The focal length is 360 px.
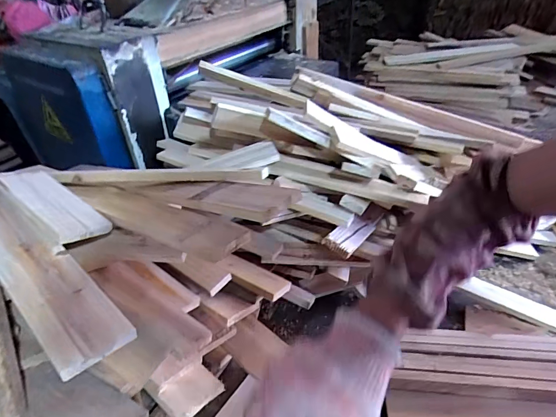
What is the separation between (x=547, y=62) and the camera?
136.5 centimetres

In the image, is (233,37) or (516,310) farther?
(233,37)

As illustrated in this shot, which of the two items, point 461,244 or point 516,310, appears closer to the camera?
point 461,244

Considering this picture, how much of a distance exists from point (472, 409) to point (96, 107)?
0.86m

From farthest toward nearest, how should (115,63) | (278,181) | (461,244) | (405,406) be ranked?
(115,63)
(278,181)
(405,406)
(461,244)

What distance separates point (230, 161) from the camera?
2.123 ft

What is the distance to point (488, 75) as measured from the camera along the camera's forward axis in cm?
124.9

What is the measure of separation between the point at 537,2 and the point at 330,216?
253.4cm

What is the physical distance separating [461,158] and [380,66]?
0.86 meters

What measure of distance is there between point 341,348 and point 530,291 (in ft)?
1.94

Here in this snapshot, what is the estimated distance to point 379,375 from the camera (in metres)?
0.31

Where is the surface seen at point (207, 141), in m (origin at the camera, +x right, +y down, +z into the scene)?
(-0.150, -0.143, 0.766)

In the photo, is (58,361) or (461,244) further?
(461,244)

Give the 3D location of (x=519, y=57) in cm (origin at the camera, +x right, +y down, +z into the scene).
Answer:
(85.9, -53.8, 131.5)

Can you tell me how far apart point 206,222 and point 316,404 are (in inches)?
10.20

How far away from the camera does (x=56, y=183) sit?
1.753 feet

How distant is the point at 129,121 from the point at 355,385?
0.71 meters

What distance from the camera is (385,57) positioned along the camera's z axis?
55.60 inches

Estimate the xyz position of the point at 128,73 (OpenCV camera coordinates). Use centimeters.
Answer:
(-31.7, -28.7, 75.4)

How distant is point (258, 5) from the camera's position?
0.99m

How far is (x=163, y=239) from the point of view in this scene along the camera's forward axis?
1.428 ft

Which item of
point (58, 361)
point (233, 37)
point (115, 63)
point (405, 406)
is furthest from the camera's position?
point (233, 37)

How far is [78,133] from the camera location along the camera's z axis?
0.80m
